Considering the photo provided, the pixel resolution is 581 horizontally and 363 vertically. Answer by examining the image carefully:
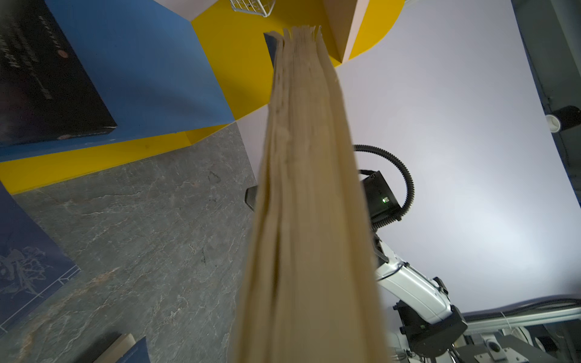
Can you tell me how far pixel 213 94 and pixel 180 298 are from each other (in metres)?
0.364

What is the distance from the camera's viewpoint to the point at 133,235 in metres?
0.328

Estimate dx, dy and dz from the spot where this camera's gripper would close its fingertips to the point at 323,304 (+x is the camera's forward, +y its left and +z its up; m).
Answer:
(-0.032, -0.010, 0.015)

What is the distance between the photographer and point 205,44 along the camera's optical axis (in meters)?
0.426

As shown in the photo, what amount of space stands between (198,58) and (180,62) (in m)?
0.067

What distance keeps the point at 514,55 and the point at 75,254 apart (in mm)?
1124

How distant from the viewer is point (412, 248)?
76.9cm

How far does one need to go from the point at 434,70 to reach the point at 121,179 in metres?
0.892

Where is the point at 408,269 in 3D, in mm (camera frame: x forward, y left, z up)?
(379, -211, -158)

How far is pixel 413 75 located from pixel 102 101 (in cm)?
81.2

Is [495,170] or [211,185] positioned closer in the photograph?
[211,185]

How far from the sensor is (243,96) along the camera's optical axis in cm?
44.5

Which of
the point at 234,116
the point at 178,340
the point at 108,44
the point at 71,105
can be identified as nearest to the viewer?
the point at 71,105

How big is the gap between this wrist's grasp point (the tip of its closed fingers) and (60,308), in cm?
31.3

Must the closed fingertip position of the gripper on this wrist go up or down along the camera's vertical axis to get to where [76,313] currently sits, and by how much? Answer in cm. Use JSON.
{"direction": "down", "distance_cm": 9.9}

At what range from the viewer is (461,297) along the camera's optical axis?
761 mm

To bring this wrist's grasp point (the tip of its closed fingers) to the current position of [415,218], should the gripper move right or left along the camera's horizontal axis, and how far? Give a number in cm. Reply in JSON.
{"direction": "right", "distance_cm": 44.9}

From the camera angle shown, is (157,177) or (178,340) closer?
(178,340)

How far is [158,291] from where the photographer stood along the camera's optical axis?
334mm

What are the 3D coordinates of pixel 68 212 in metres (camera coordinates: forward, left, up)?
(0.265, 0.293, -0.041)

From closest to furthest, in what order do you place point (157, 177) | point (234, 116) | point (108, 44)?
point (108, 44)
point (157, 177)
point (234, 116)

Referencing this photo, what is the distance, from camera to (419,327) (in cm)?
41.7

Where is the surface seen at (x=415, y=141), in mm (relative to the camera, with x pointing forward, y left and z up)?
(718, -428, 123)

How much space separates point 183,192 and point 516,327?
3.795ft

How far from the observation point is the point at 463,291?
753 mm

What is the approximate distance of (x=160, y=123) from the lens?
26.6 centimetres

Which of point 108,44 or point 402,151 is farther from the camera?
point 402,151
